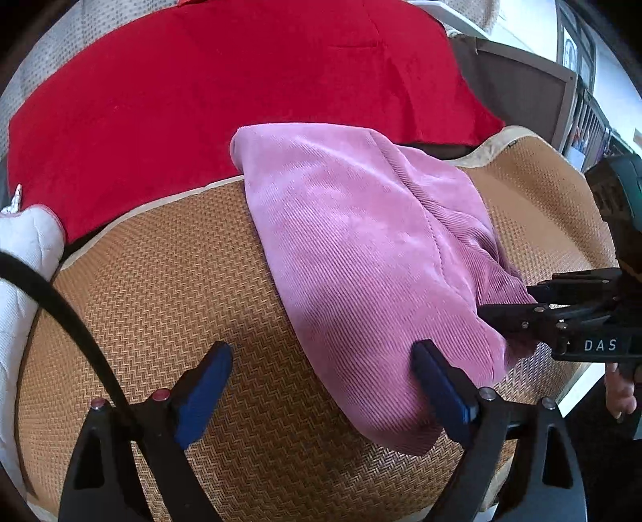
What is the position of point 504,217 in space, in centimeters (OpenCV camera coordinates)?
(28.3, -8.9, 29.3)

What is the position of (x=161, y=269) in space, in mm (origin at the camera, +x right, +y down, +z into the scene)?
(-174, -7, 231)

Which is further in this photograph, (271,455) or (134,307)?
(134,307)

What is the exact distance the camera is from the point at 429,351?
9.7cm

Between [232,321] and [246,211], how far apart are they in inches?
5.94

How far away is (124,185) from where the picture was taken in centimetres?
32.3

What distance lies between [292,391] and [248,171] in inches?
7.30

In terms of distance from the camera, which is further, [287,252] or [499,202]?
[499,202]

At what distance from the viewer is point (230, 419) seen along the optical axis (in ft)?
0.462

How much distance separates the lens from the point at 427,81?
407mm

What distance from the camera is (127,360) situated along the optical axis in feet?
0.527

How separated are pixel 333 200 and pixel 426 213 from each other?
0.075m

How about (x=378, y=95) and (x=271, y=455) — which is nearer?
(x=271, y=455)

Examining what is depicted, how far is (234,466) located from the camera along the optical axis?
118 mm

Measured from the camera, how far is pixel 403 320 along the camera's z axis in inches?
4.71

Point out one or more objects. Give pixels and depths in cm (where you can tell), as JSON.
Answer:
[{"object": "pink corduroy garment", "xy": [361, 249], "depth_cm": 14.6}, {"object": "woven straw mat", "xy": [168, 289], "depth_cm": 21.4}, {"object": "red blanket", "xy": [240, 80], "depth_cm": 33.6}, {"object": "white quilted cushion", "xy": [21, 254]}]

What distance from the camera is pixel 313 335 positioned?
0.134 metres

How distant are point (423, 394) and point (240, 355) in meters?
0.131
